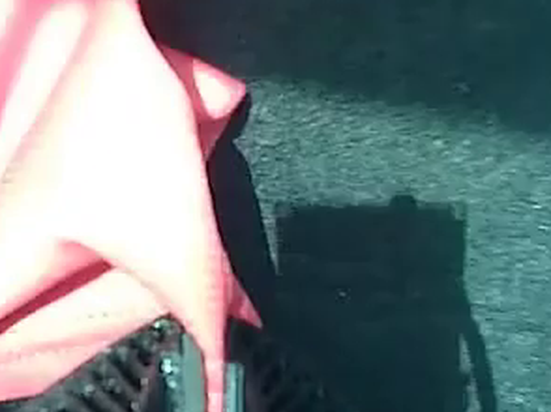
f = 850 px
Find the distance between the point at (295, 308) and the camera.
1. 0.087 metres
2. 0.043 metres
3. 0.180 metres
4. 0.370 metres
3.

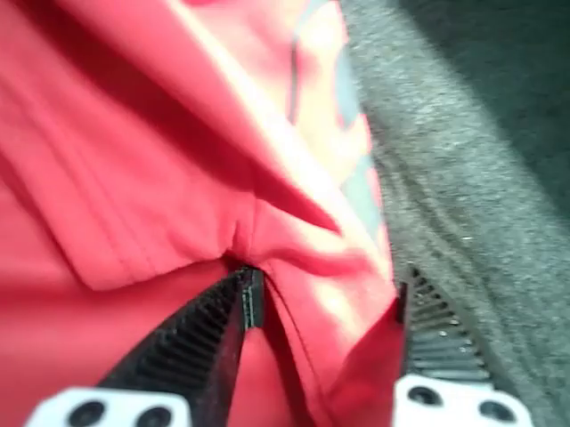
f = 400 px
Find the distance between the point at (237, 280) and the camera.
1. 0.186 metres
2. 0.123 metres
2.

